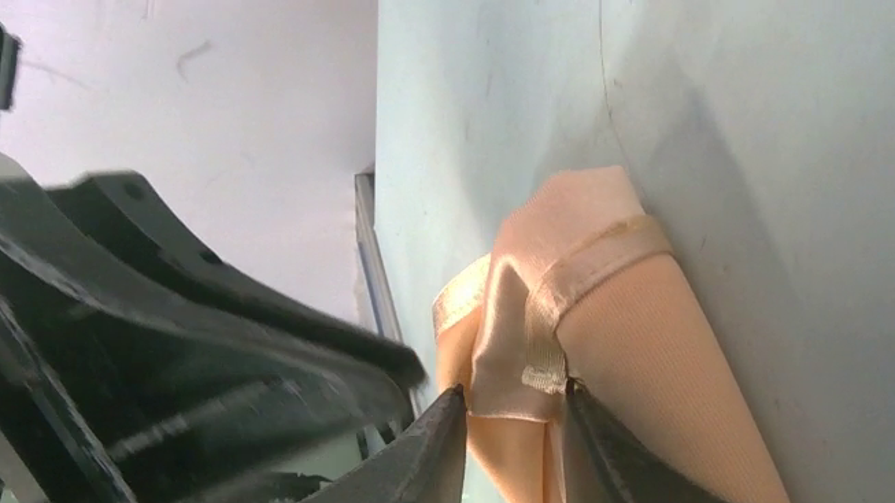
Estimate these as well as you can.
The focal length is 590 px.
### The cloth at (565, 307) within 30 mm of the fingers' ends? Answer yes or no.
No.

